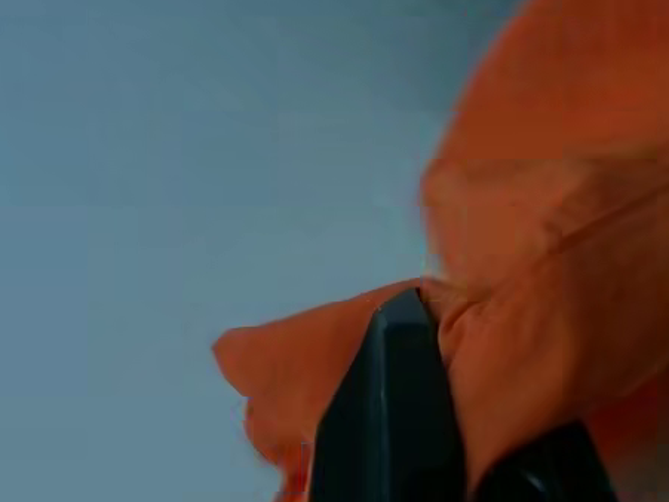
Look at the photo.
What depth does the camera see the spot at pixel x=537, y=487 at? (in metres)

0.059 m

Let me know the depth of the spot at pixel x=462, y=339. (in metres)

0.067 m

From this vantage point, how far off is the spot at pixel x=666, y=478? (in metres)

0.175 m

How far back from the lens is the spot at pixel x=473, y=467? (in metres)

0.060 m

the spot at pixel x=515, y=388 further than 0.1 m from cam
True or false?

False

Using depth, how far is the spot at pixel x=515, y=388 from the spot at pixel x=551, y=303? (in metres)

0.011 m

